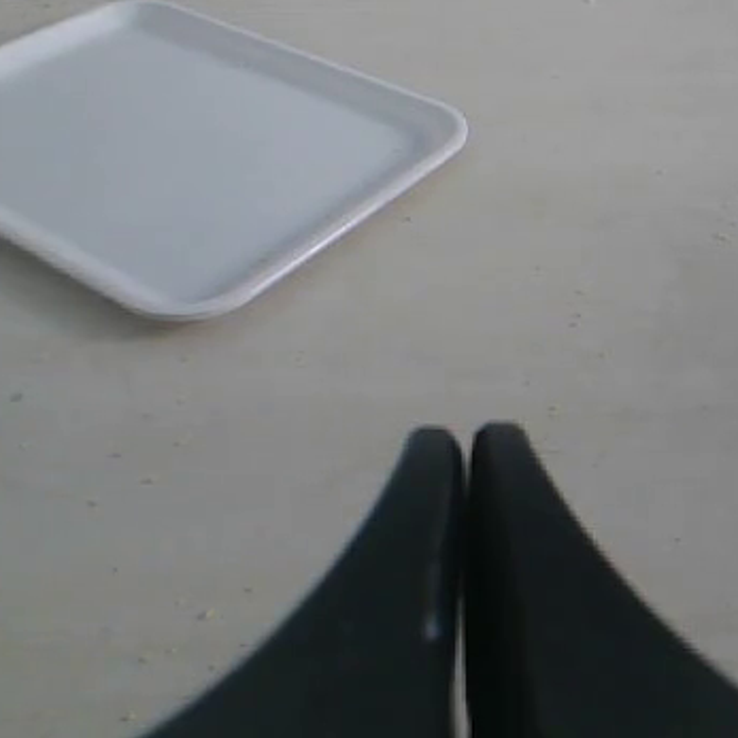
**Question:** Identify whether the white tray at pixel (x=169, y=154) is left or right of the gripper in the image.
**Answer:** Left

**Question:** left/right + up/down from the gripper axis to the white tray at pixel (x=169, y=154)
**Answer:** Left 14.1cm; down 7.3cm

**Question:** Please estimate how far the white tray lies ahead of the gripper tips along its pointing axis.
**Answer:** 38.2cm

